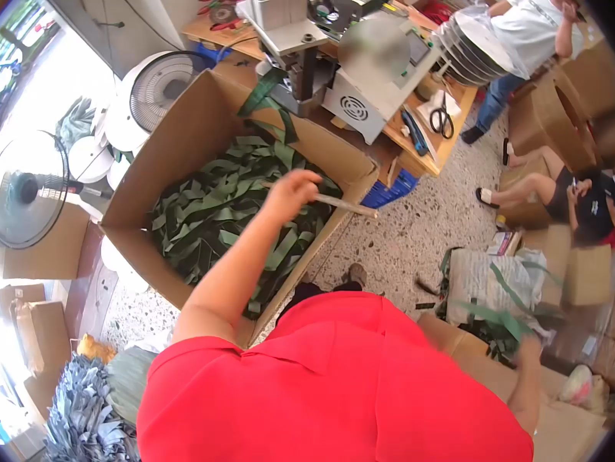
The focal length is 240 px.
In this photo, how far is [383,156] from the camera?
70.8 centimetres

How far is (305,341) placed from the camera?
0.684ft

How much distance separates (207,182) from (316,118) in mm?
541

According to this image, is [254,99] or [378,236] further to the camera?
[378,236]

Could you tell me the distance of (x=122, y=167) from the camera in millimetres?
849

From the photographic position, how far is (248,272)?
0.345 meters

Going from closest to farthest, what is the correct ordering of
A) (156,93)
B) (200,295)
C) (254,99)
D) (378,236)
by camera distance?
(200,295)
(254,99)
(156,93)
(378,236)

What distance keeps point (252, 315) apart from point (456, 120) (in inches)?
37.48

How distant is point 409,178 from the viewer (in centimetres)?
73.7

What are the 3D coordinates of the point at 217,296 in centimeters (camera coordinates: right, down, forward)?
(-13.1, 9.5, 31.8)

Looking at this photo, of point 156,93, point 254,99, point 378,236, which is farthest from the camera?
point 378,236

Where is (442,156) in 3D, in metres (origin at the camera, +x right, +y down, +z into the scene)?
(0.405, -0.226, 0.606)

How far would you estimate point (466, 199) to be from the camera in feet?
4.684

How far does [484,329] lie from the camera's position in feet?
3.459

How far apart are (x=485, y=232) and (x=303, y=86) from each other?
1723 mm

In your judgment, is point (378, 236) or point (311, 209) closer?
point (311, 209)

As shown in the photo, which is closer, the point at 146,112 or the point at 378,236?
the point at 146,112

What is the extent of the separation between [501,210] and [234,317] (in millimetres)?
1862

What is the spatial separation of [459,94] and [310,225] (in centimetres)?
78.1

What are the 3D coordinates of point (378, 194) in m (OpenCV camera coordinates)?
(0.291, -0.151, 0.933)

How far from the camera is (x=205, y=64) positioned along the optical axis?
0.788 metres

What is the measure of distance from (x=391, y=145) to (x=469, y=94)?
1.443 feet

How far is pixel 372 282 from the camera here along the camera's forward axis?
133.6 cm
